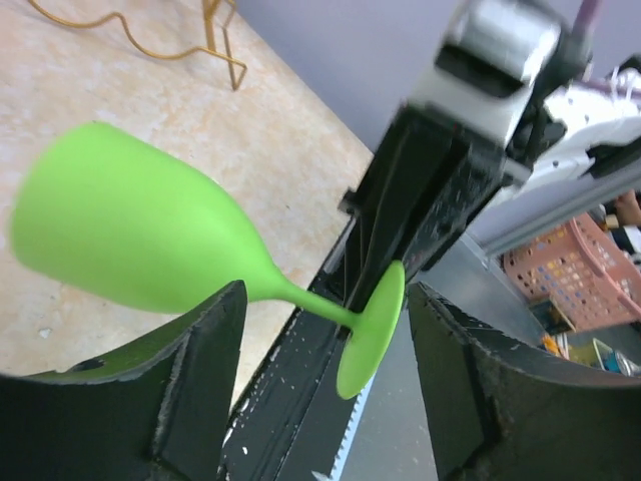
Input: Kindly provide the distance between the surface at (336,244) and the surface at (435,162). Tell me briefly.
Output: 37.4 cm or so.
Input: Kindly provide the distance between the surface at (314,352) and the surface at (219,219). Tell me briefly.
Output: 30.6 cm or so.
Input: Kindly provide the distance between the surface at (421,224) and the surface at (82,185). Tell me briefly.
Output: 16.0 cm or so.
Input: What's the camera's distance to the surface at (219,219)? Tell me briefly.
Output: Somewhere near 18.2 cm.
